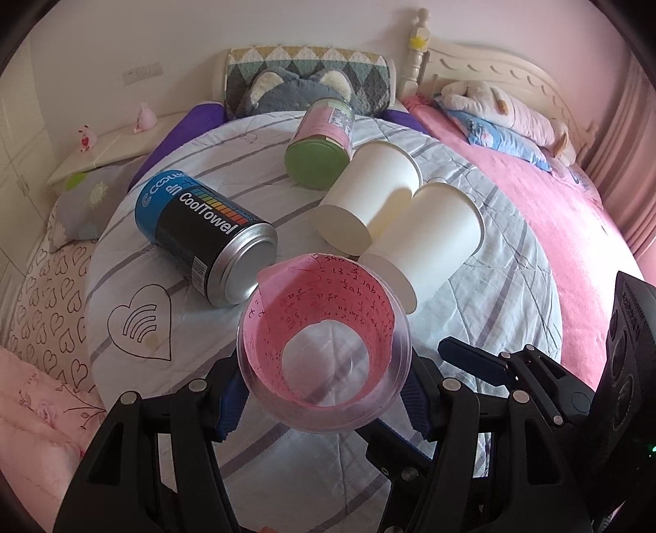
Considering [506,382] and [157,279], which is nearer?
[506,382]

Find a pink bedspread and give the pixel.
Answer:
(574, 230)

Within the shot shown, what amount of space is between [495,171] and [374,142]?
754 mm

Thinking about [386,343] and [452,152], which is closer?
[386,343]

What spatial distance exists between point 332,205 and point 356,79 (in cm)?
94.7

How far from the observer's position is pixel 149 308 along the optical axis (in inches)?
6.31

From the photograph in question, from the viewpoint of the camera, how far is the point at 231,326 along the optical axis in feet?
0.535

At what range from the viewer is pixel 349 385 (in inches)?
5.86

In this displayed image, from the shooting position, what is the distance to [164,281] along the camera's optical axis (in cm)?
17.5

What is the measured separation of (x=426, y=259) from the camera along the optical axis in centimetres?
15.1

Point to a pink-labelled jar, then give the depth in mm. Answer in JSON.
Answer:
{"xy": [322, 144], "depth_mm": 216}

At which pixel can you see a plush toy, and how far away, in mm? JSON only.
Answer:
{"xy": [500, 107], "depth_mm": 744}

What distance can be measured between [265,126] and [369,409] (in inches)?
15.55

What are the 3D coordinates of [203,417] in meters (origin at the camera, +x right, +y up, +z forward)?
(-0.037, -0.046, 0.063)

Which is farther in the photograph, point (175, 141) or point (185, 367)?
point (175, 141)

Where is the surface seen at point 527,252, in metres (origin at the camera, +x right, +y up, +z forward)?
(0.253, 0.022, 0.236)

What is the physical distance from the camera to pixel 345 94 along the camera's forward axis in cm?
76.5

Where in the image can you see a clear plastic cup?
(324, 365)

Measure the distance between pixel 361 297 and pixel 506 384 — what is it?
115 mm

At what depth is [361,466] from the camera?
11.7cm

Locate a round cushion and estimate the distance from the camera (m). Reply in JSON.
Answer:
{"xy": [513, 295], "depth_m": 0.196}

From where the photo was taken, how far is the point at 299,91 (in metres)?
0.712
